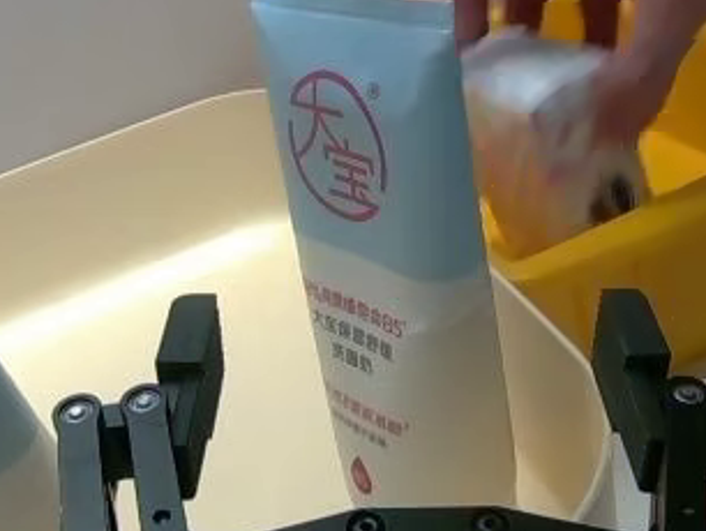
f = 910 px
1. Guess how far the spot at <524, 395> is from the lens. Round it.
28 cm
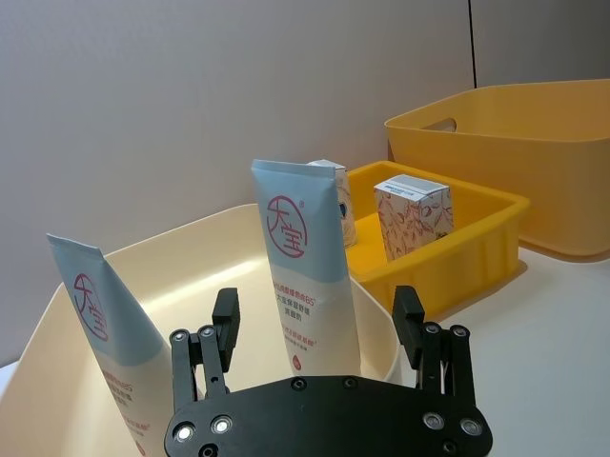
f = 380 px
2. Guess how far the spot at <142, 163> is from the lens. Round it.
43 cm
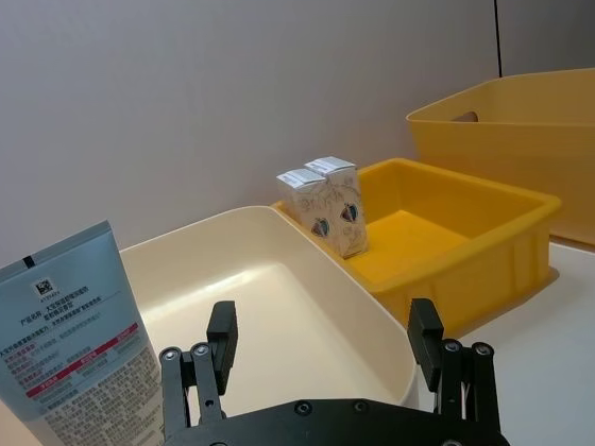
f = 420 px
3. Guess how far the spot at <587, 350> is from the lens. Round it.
28 cm
